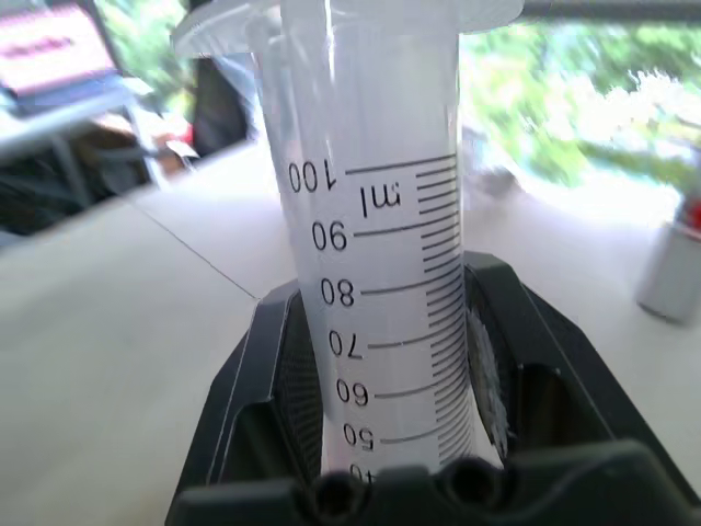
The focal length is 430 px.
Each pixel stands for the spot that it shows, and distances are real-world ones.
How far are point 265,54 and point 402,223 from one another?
36 mm

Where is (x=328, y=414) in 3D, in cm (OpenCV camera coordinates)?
(-0.3, 3.1, 8.8)

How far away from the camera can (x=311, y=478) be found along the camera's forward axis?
0.07m

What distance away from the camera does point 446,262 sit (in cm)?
7.8

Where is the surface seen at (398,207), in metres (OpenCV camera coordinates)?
(0.009, -0.009, 0.072)

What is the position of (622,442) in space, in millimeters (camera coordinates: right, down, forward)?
(38, 24, 58)

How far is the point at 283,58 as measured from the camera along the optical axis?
70 mm

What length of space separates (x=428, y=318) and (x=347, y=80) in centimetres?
4.3

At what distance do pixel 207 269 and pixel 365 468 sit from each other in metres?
0.43

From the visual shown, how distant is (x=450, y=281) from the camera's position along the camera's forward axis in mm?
80

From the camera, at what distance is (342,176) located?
0.233ft

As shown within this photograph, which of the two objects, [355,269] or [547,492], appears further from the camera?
[355,269]

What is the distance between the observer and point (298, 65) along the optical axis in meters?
0.07

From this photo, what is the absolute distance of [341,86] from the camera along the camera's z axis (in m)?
0.07

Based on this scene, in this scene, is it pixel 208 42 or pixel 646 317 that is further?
pixel 646 317

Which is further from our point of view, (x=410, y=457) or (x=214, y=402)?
(x=410, y=457)

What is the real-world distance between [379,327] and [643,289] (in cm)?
38.8

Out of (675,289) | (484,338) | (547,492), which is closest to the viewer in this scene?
(547,492)

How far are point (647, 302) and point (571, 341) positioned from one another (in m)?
0.38

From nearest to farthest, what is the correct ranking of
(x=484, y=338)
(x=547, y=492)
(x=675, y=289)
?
(x=547, y=492), (x=484, y=338), (x=675, y=289)

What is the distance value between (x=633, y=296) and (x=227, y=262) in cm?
41.5

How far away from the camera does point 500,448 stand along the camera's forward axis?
7.2cm

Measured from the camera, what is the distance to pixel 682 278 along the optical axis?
0.34 meters
